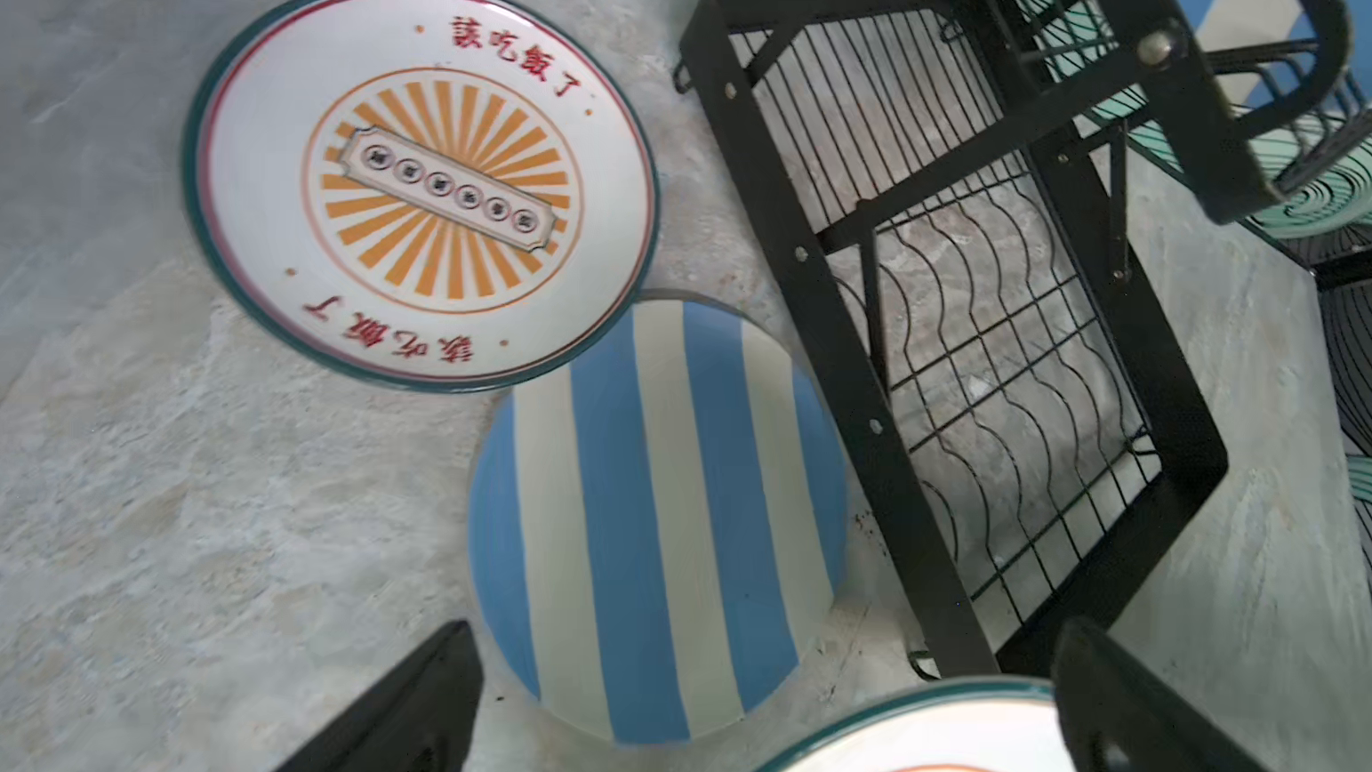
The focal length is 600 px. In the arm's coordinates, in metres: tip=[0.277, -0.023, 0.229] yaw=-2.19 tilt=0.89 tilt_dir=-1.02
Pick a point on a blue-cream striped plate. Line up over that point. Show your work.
Blue-cream striped plate: pixel (655, 522)
Going straight down, the gripper lands at: (555, 570)
Error right in the image: about 0.048 m
Error up in the image: about 0.019 m
Image right, in the arm's axes = (cos(yaw), sin(yaw)) = (cos(-2.19), sin(-2.19)) = (-0.580, -0.814)
Image up, in the arm's axes = (-sin(yaw), cos(yaw)) = (0.814, -0.580)
Move = error right * image right + error up * image up = 0.048 * (-0.580, -0.814) + 0.019 * (0.814, -0.580) = (-0.012, -0.050) m
Goal = tip + move = (0.277, -0.023) + (-0.012, -0.050) = (0.265, -0.073) m
Length of the move = sqrt((-0.012)^2 + (-0.050)^2) = 0.051 m
Lined up to begin with (within 0.02 m)? 0.051 >= 0.02, so no
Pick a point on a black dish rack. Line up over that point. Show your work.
Black dish rack: pixel (989, 356)
Going straight down, the gripper lands at: (555, 570)
Error right in the image: about 0.276 m
Error up in the image: about 0.122 m
Image right, in the arm's axes = (cos(yaw), sin(yaw)) = (cos(-2.19), sin(-2.19)) = (-0.580, -0.814)
Image up, in the arm's axes = (-sin(yaw), cos(yaw)) = (0.814, -0.580)
Move = error right * image right + error up * image up = 0.276 * (-0.580, -0.814) + 0.122 * (0.814, -0.580) = (-0.061, -0.295) m
Goal = tip + move = (0.277, -0.023) + (-0.061, -0.295) = (0.216, -0.318) m
Length of the move = sqrt((-0.061)^2 + (-0.295)^2) = 0.301 m
Lined up to begin with (within 0.02 m)? 0.301 >= 0.02, so no
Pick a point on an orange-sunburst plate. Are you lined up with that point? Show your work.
Orange-sunburst plate: pixel (904, 762)
Going straight down, the gripper lands at: (555, 570)
Error right in the image: about 0.070 m
Error up in the image: about -0.038 m
Image right, in the arm's axes = (cos(yaw), sin(yaw)) = (cos(-2.19), sin(-2.19)) = (-0.580, -0.814)
Image up, in the arm's axes = (-sin(yaw), cos(yaw)) = (0.814, -0.580)
Move = error right * image right + error up * image up = 0.070 * (-0.580, -0.814) + (-0.038) * (0.814, -0.580) = (-0.072, -0.035) m
Goal = tip + move = (0.277, -0.023) + (-0.072, -0.035) = (0.205, -0.058) m
Length of the move = sqrt((-0.072)^2 + (-0.035)^2) = 0.080 m
Lined up (within 0.02 m)? 0.080 >= 0.02, so no
